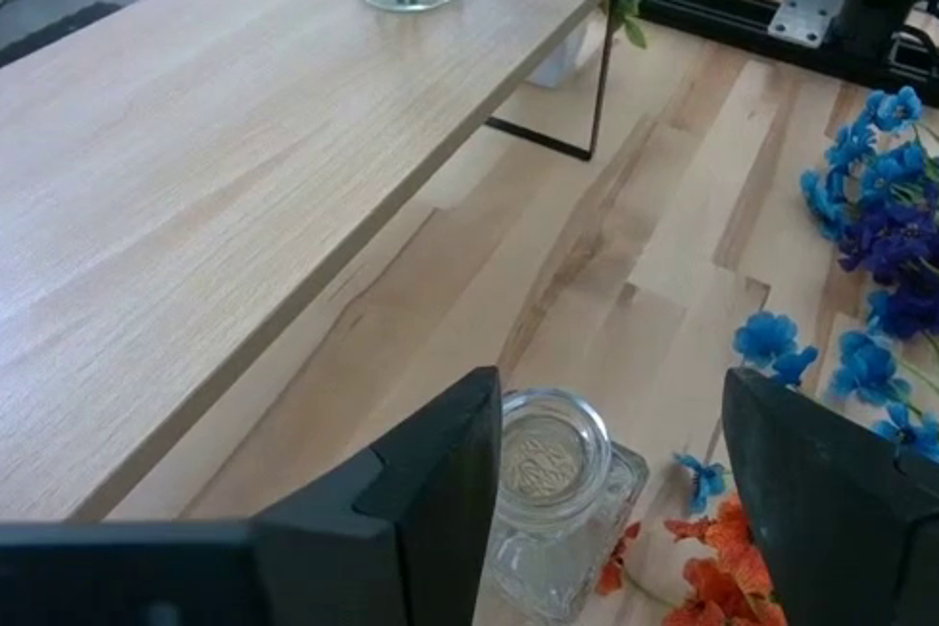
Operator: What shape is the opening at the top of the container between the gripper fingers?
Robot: The opening is round.
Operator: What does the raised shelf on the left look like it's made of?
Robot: Its top looks like light-coloured wood or a wood-effect board.
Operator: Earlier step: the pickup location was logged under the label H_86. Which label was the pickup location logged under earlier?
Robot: It was H_86.
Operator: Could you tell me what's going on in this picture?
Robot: Two dark gripper fingers reach over a wooden surface with a clear glass jar between them, next to a raised wooden shelf and some colourful flowers.
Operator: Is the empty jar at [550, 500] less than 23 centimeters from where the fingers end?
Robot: Yes.
